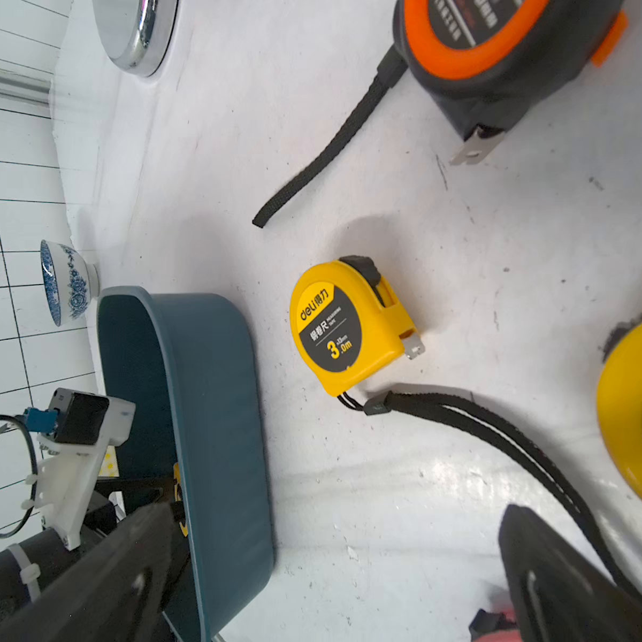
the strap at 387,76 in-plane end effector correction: Right by 2 cm, up by 11 cm
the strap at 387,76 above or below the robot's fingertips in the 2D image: Above
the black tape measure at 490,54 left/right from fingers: Right by 4 cm
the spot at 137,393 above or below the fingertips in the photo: Above
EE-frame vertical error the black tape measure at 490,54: Up by 10 cm
